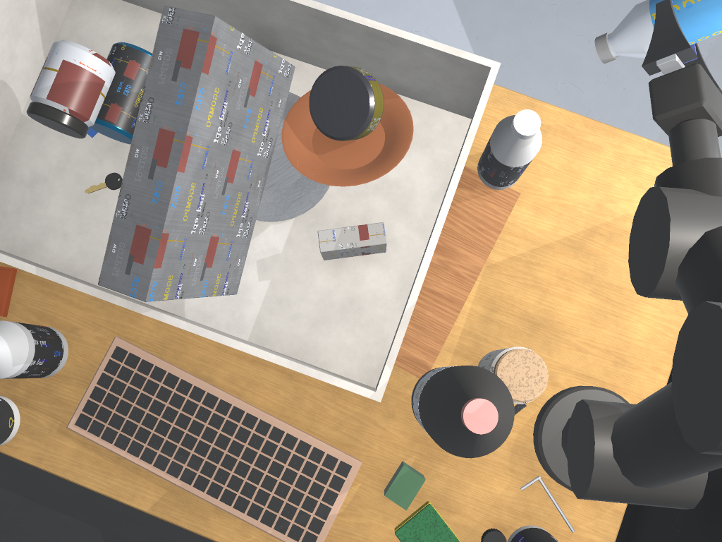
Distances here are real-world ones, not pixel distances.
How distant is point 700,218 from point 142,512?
2.947 feet

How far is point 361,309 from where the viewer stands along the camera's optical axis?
941mm

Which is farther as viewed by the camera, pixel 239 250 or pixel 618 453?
pixel 239 250

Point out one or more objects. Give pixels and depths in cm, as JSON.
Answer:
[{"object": "plate", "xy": [347, 154], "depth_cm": 86.1}, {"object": "bottle", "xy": [642, 22], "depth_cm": 72.5}]

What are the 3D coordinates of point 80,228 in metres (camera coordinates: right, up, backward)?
(-0.376, 0.057, -0.964)

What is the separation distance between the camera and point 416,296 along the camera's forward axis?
775 mm

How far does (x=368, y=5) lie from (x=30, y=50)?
1.041 metres

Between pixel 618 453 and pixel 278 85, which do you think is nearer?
pixel 618 453

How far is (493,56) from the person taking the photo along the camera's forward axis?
1788 millimetres

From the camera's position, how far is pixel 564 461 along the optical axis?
879 millimetres

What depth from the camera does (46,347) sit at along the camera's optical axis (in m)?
0.880

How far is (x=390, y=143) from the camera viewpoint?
857 mm

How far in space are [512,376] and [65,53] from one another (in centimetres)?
62.4

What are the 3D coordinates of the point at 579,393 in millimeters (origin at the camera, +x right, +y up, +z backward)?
(271, -151, -890)

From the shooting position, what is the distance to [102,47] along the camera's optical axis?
999 mm

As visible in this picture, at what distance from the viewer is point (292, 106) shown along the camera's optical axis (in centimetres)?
87.9

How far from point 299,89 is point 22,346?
0.480 meters

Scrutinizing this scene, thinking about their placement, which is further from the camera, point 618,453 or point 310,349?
point 310,349
